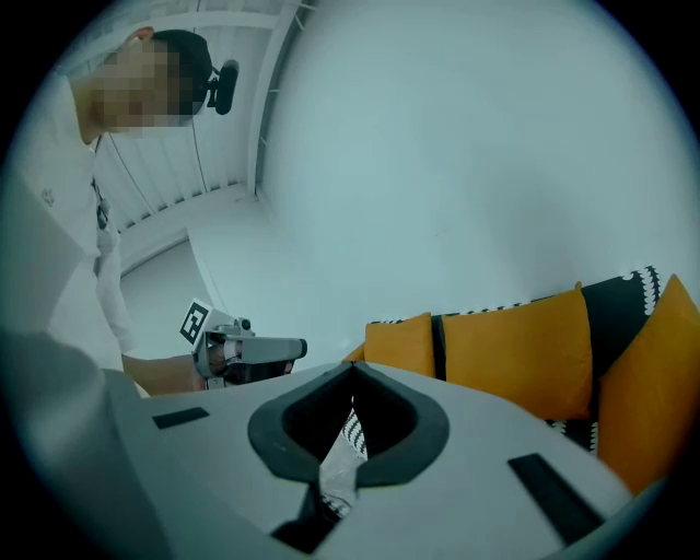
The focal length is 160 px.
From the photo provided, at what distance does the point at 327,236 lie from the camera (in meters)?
1.236

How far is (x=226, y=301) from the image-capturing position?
149.4cm

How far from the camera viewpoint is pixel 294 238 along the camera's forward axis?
172.1 cm

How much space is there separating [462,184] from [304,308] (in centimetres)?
180.4

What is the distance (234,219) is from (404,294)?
6.889ft

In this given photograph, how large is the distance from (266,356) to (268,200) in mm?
2214

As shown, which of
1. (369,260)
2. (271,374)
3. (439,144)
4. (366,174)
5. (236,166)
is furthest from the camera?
(236,166)

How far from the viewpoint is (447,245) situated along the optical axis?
61.5cm

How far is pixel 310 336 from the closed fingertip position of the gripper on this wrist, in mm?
1851

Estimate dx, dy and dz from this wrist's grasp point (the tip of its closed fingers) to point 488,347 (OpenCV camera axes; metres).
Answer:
(0.473, 0.169, 0.337)

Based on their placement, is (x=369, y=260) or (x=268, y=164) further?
(x=268, y=164)

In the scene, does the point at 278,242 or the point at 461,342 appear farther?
the point at 278,242

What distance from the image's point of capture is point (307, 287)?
194.5 centimetres

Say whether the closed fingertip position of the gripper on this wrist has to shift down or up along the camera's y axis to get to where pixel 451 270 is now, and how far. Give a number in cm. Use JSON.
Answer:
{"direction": "up", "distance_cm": 10.2}

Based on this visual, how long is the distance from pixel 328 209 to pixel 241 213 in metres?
1.445

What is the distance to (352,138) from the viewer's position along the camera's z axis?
0.704 metres

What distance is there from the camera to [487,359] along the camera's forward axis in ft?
1.431

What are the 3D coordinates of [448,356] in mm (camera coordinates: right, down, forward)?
(388, 295, 568)

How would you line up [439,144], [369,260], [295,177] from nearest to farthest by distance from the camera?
[439,144], [369,260], [295,177]

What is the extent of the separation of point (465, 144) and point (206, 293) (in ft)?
7.412

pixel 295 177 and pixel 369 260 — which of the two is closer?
pixel 369 260

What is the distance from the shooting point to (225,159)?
1303mm

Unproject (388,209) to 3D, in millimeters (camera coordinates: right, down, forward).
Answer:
(183, -356, 758)

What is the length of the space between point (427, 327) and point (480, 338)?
25.0cm

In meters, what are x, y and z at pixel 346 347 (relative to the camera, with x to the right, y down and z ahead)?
(-0.060, 0.742, 1.798)

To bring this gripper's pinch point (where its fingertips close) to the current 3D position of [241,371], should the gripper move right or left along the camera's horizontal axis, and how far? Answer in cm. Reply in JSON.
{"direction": "left", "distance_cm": 14.5}

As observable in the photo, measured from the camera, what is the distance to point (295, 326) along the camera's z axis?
69.52 inches
